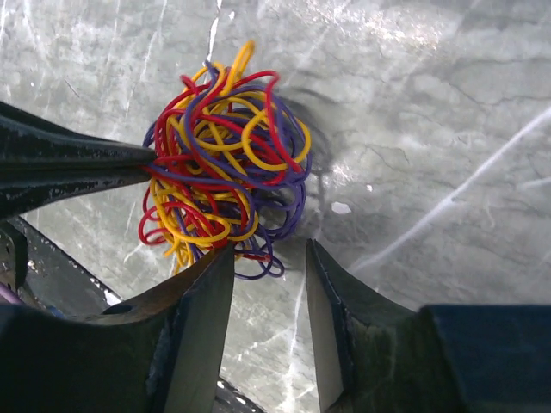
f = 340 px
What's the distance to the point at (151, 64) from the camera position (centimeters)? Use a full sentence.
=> The range from the camera to the point at (151, 64) is 17.6 centimeters.
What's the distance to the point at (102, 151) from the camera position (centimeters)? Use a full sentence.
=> The range from the camera to the point at (102, 151) is 11.2 centimeters.
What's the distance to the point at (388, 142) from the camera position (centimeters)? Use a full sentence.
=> The range from the camera to the point at (388, 142) is 12.8 centimeters.
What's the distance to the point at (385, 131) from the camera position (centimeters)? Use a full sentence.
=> The range from the camera to the point at (385, 131) is 12.8 centimeters.
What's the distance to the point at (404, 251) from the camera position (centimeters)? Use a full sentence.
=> The range from the camera to the point at (404, 251) is 13.5 centimeters.
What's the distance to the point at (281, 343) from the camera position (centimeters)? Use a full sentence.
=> The range from the camera to the point at (281, 343) is 17.7 centimeters.
